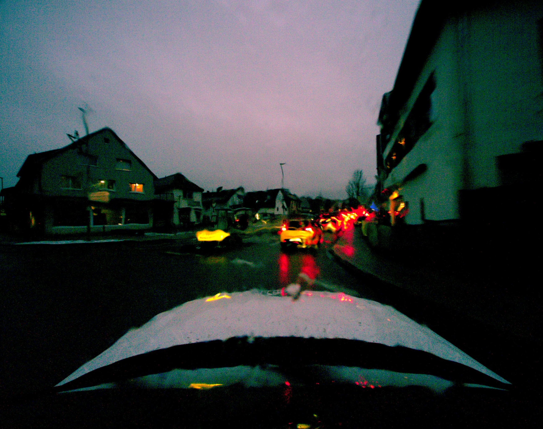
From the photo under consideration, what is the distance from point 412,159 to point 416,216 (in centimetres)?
273

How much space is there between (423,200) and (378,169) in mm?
17125

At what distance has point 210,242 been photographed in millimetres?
10081

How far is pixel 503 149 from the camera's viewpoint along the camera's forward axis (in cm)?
545

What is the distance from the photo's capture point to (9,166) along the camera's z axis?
64.0 feet

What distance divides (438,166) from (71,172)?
3136cm

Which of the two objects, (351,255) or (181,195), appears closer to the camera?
(351,255)

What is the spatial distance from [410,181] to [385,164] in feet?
31.5

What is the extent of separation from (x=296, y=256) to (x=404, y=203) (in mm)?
7531

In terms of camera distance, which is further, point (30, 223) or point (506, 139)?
point (30, 223)

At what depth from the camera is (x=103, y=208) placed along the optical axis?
13.5 metres

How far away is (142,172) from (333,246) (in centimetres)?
2792

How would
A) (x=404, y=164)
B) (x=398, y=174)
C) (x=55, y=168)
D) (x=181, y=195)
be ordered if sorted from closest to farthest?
1. (x=404, y=164)
2. (x=398, y=174)
3. (x=55, y=168)
4. (x=181, y=195)

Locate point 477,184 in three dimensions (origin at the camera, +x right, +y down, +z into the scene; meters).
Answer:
(5.63, -0.80, 5.66)

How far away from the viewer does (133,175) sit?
86.7 ft

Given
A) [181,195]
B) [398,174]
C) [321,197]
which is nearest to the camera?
[398,174]

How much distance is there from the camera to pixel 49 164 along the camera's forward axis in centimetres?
2065

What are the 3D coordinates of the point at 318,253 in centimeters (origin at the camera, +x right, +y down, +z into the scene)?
(180, 165, 842)

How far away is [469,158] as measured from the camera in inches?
225

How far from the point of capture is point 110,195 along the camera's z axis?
1381cm

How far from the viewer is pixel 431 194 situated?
25.0 feet

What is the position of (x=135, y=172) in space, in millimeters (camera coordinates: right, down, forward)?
(-18372, -5318, 26604)

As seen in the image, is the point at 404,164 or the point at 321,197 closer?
the point at 404,164
